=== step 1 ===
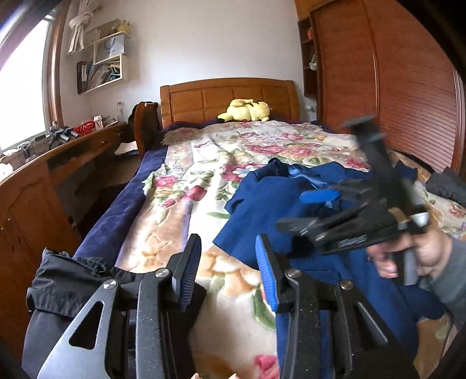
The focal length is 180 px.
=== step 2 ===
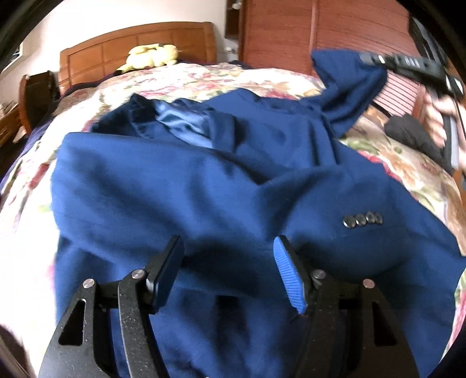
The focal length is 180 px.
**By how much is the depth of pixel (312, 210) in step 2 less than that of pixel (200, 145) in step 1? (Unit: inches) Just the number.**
36.5

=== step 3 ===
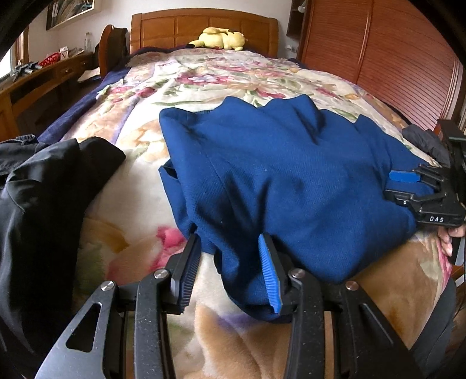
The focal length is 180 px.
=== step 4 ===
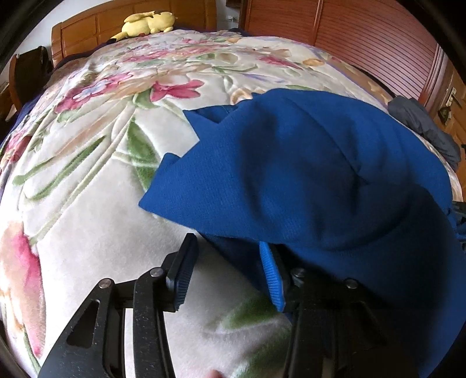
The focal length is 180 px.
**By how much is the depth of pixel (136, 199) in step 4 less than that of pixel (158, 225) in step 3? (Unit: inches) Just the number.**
1.0

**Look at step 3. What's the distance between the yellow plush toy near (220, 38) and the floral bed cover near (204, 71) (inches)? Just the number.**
33.9

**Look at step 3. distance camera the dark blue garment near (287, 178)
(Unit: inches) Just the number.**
5.0

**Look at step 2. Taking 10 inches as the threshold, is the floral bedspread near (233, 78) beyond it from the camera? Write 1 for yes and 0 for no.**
1

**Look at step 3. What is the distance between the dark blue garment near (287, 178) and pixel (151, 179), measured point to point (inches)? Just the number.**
5.9

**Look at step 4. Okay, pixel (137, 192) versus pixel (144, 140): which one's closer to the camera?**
pixel (137, 192)

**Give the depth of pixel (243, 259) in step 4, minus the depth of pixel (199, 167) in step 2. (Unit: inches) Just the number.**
-1.3

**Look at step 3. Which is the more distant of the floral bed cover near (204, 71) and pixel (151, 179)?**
floral bed cover near (204, 71)

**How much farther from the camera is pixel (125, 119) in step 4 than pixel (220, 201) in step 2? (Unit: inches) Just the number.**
2.4

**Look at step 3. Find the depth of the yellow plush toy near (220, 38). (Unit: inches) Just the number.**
44.2

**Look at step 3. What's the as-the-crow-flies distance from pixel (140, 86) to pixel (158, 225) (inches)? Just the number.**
23.3

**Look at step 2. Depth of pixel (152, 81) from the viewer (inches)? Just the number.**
30.6

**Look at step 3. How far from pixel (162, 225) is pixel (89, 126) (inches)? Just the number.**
12.5

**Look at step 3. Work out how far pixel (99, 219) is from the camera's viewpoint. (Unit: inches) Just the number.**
5.8

